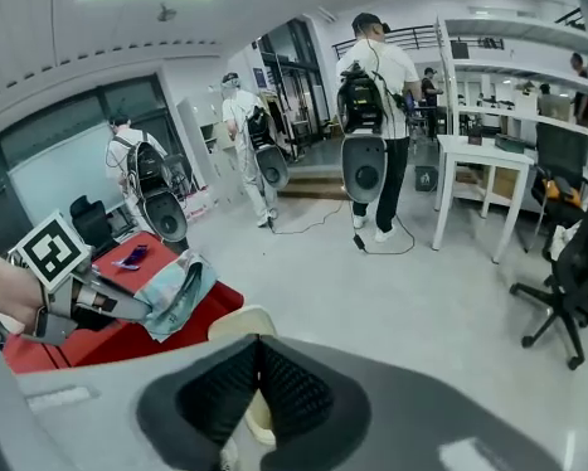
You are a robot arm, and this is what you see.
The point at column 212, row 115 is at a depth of 2.39 metres.
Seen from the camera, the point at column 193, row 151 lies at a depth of 2.63 metres.
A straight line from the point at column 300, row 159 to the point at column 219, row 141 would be 1.94 metres long.
